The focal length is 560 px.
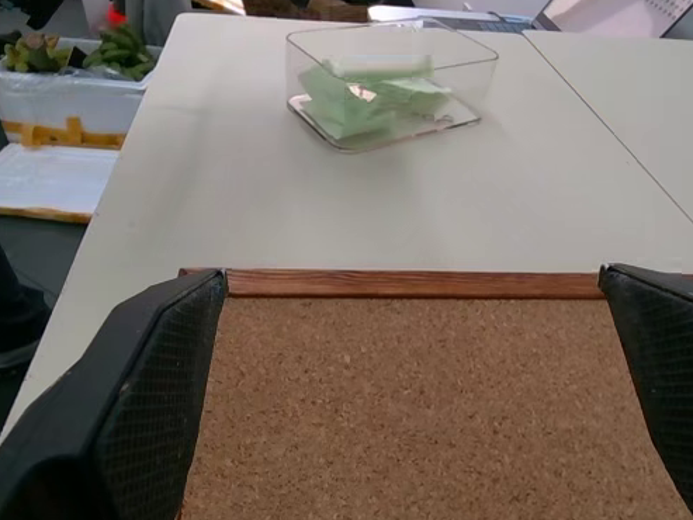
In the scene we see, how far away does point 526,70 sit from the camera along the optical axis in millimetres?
570

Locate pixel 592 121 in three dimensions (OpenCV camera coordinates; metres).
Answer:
(0.223, -0.125, 0.488)

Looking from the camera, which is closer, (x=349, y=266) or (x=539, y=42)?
(x=349, y=266)

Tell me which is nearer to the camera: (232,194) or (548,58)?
(232,194)

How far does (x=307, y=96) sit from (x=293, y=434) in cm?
32.7

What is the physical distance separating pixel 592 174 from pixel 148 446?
41.5 centimetres

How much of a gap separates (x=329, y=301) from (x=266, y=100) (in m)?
0.250

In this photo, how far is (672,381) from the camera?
7.9 cm

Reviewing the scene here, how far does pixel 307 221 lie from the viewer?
13.50 inches

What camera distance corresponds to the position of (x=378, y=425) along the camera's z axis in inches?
8.76

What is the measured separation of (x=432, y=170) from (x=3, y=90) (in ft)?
4.623

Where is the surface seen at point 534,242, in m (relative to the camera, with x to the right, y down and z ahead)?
(0.117, -0.011, 0.340)

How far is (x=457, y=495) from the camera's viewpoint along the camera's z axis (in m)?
0.203

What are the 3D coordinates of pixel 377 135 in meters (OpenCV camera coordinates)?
(0.025, -0.097, 0.429)

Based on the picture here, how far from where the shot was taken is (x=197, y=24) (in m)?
0.591

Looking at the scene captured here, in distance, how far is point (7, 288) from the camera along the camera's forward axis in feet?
3.090

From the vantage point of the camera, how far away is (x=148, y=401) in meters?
0.067

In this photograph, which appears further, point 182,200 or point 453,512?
point 182,200

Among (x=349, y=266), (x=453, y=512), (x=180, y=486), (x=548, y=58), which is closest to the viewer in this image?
(x=180, y=486)

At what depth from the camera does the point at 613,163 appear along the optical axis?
0.431 m

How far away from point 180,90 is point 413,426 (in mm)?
362

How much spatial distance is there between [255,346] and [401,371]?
65 mm

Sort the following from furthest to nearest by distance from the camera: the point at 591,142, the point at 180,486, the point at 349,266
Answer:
the point at 591,142 > the point at 349,266 > the point at 180,486
